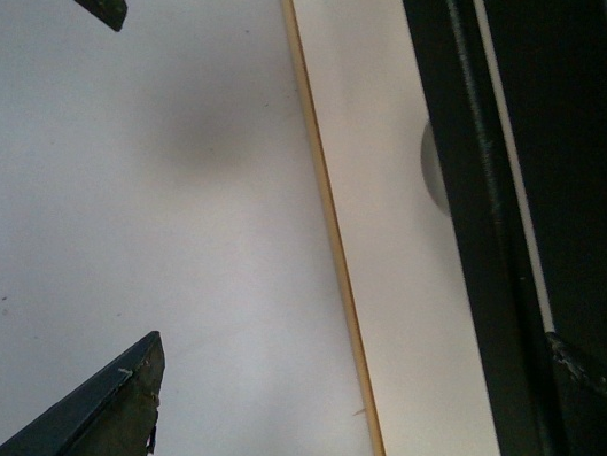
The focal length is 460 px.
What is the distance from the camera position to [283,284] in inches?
9.50

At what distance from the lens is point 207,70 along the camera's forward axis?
239 millimetres

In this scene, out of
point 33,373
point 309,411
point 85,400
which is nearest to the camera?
point 85,400

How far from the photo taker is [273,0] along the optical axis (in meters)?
0.255

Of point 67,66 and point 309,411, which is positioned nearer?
point 67,66

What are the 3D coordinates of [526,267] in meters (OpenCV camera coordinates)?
(0.043, 0.008, 0.087)

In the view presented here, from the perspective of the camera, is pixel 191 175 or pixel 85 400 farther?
pixel 191 175

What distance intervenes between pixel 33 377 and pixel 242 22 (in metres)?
0.202

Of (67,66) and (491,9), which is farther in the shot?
(67,66)

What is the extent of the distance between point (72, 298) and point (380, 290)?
141 millimetres

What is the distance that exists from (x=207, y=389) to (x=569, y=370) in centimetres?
17.6

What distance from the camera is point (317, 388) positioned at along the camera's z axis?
0.792 feet

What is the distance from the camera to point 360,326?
0.775ft

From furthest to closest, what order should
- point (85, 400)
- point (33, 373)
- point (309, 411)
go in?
point (309, 411) > point (33, 373) > point (85, 400)

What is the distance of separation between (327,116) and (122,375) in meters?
0.173

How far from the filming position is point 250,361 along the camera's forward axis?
0.231 metres

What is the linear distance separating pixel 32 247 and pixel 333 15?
0.556 feet

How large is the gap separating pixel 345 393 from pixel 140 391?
0.179 metres

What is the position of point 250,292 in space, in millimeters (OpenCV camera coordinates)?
(-27, 33, 235)

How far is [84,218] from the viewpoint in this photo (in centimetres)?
21.3

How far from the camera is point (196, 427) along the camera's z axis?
220 millimetres

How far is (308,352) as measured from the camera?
9.52 inches

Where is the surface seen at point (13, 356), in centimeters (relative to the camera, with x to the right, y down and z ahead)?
(-12.7, 5.6, 19.8)
